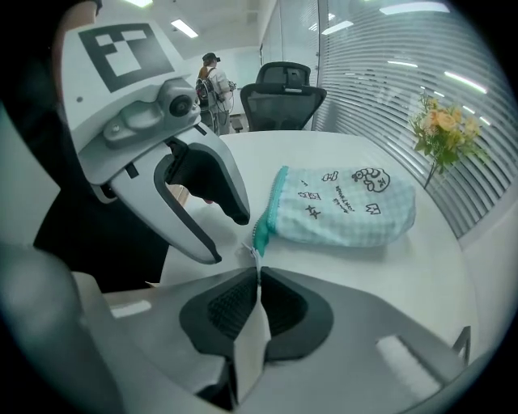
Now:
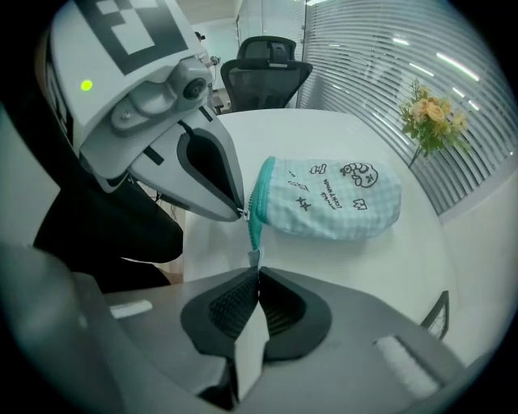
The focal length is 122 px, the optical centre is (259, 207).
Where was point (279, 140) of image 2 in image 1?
[291, 153]
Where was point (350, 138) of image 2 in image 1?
[361, 155]
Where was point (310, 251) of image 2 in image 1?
[316, 258]
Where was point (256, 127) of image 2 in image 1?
[270, 142]
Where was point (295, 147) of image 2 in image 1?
[306, 159]
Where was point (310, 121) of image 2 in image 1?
[322, 140]
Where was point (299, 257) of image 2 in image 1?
[302, 263]
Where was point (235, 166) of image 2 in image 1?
moved
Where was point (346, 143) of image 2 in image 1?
[358, 159]
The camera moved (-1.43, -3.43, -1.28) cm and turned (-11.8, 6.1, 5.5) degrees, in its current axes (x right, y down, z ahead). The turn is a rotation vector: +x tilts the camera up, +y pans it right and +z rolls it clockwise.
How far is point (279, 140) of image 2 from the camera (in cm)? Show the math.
In image 1: (291, 153)
Lens distortion: too large to triangulate
Depth by eye: about 26.7 cm
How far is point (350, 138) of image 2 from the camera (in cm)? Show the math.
In image 1: (361, 155)
Lens distortion: too large to triangulate
Depth by eye: about 28.5 cm
